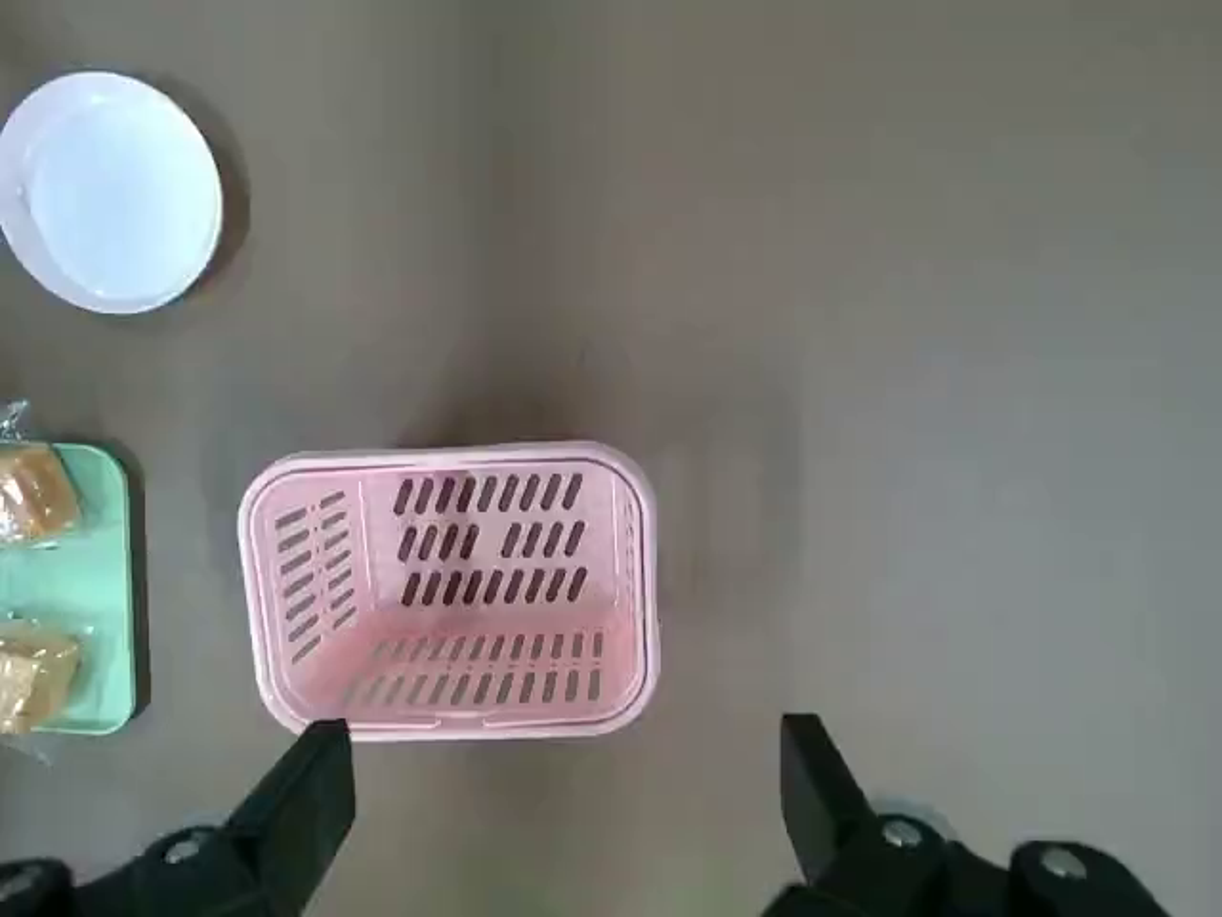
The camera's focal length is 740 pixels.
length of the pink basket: 10.7 inches.
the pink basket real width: 7.6 inches.
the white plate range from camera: 23.4 inches.
